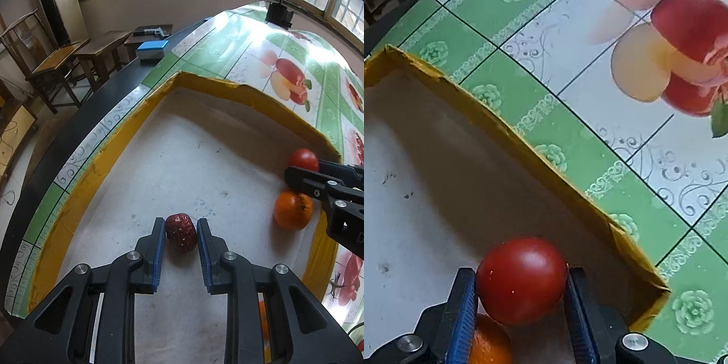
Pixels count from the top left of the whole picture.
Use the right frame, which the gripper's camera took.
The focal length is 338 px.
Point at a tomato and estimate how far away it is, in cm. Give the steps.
Location: (521, 279)
Endpoints: (483, 308), (558, 252)
Size in pixels = √((558 - 483)² + (308 - 252)²) = 94 px
Actual size ≈ 3.2 cm
Depth = focal length · actual size / size in pixels = 338 · 3.2 / 94 = 11.5 cm
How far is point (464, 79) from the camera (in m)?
0.182
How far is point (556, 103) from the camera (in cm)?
16.7
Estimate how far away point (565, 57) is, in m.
0.169
